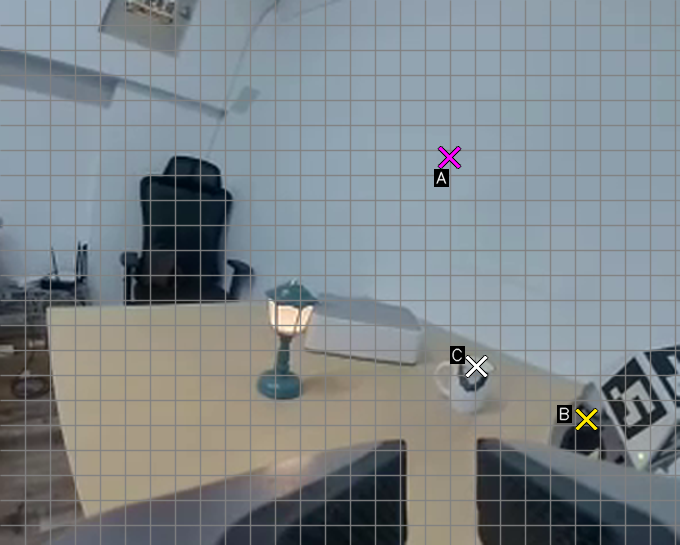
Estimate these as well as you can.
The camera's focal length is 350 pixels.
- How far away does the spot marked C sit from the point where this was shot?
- 23.0 inches
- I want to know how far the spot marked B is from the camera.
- 10.4 inches
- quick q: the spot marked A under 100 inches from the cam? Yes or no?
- yes
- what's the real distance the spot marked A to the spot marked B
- 39.8 inches
